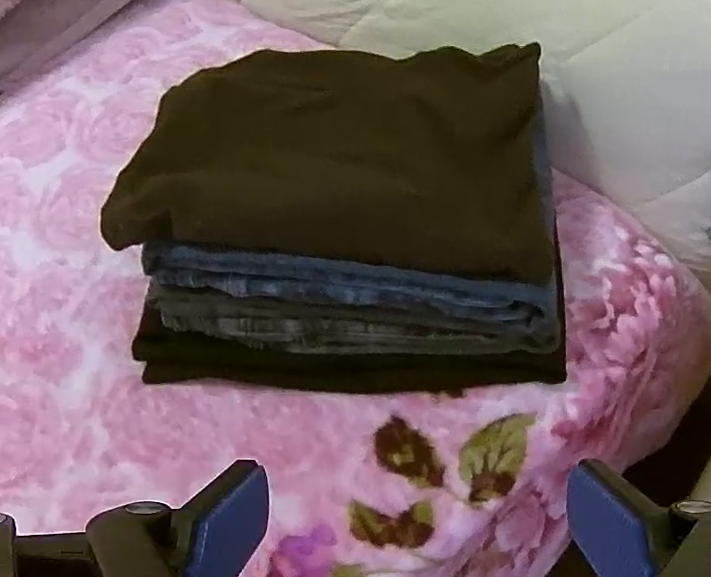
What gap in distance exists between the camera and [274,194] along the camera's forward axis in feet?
1.576

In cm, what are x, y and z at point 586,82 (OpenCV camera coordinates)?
(21.4, -19.4, 59.8)

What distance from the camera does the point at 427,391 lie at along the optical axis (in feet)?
1.722

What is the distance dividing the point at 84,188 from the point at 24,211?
77 millimetres

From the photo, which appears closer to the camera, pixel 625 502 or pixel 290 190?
pixel 625 502

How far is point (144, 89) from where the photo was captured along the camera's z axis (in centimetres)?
85.4

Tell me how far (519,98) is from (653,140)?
0.134 m

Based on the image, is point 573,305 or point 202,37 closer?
point 573,305

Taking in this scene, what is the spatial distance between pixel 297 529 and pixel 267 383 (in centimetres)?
12.2

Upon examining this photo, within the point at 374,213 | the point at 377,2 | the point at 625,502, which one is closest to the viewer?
the point at 625,502

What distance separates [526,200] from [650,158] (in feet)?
0.573

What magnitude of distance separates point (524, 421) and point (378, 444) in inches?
4.42

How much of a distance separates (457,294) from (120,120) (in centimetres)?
55.0

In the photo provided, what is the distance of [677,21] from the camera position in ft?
1.719

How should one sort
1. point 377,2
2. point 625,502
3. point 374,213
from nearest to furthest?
point 625,502 → point 374,213 → point 377,2

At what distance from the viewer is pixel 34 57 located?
2.933 ft

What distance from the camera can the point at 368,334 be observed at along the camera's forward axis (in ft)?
1.663

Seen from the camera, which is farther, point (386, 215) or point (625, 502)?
point (386, 215)

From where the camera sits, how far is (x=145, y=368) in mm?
567

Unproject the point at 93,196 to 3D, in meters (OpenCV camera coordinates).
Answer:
(-0.298, -0.104, 0.739)

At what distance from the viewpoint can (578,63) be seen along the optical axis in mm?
598

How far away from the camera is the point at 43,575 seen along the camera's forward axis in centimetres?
7.4

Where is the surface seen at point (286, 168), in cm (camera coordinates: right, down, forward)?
(-5.1, -8.9, 50.4)
